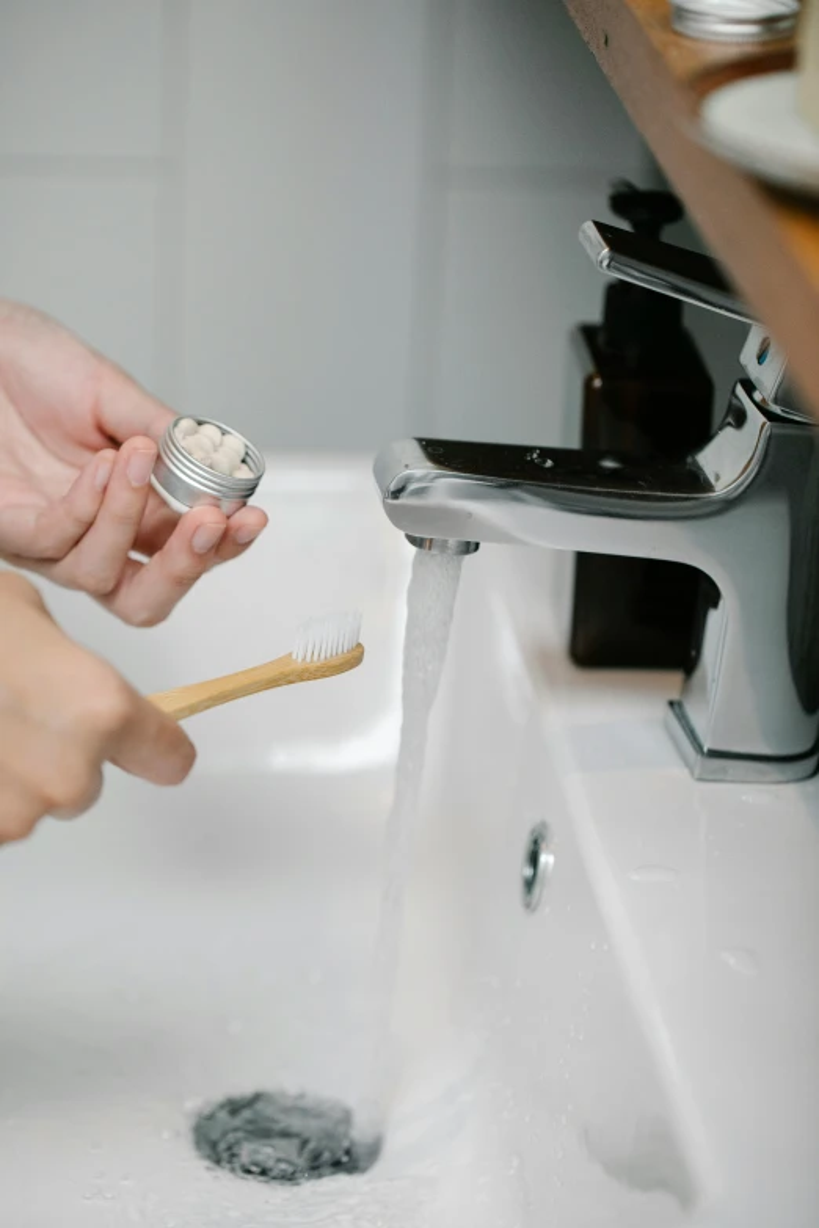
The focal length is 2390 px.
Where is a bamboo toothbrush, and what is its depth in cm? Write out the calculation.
Position in the image: (283, 672)
Opposite edges: (163, 711), (360, 632)
Span in pixels = √((360 - 163)² + (711 - 632)²) = 212 px
Actual span ≈ 6.6 cm
Distance from the camera = focal length · actual span / span in pixels = 2390 · 6.6 / 212 = 74.4 cm
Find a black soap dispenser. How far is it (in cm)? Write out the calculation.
Position in the image: (645, 427)
Opposite edges: (631, 667), (645, 192)
Span in pixels = √((645 - 631)² + (667 - 192)²) = 475 px
Actual span ≈ 17.2 cm
Distance from the camera = focal length · actual span / span in pixels = 2390 · 17.2 / 475 = 86.5 cm
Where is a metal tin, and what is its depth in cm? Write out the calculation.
Position in the image: (203, 479)
Opposite edges: (154, 469), (259, 482)
Span in pixels = √((259 - 154)² + (482 - 469)²) = 106 px
Actual span ≈ 3.5 cm
Distance from the camera = focal length · actual span / span in pixels = 2390 · 3.5 / 106 = 78.9 cm
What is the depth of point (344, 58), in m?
1.06
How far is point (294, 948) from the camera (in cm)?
87.9
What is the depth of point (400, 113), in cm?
107.8
